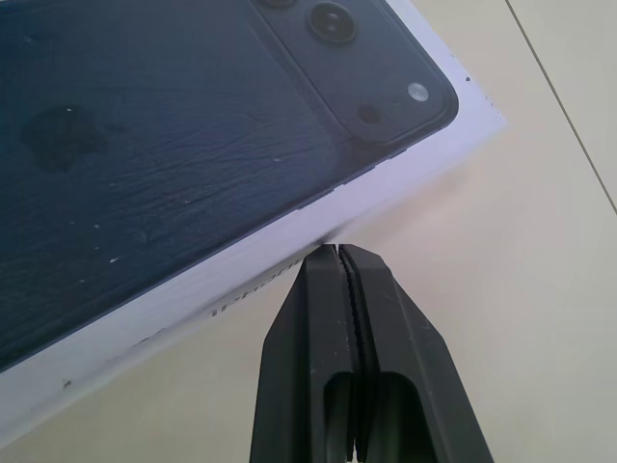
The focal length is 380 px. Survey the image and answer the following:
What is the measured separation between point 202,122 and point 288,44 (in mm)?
35

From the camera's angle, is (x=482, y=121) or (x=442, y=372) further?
(x=482, y=121)

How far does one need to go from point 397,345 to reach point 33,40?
10.6cm

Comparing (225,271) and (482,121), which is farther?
(482,121)

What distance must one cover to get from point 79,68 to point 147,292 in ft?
0.18

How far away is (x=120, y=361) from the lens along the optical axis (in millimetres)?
74

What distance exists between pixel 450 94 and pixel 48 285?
0.382ft

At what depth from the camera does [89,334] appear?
0.237 ft

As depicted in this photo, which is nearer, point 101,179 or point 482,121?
point 101,179

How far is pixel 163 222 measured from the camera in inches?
3.22

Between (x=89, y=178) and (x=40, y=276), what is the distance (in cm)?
2.2

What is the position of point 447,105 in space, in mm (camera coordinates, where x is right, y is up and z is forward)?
(44, 38, 114)

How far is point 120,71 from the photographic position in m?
0.09

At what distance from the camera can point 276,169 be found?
3.62 inches

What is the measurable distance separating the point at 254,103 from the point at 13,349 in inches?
2.87

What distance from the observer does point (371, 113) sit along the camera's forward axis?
10.4 cm

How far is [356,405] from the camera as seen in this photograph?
0.06 meters

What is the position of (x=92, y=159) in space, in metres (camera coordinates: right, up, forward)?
(-0.046, 0.016, 0.083)

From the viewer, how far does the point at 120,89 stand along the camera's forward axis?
0.09m

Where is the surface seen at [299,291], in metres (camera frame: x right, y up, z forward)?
(-0.001, -0.012, 0.074)

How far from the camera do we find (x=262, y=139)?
9.3 centimetres
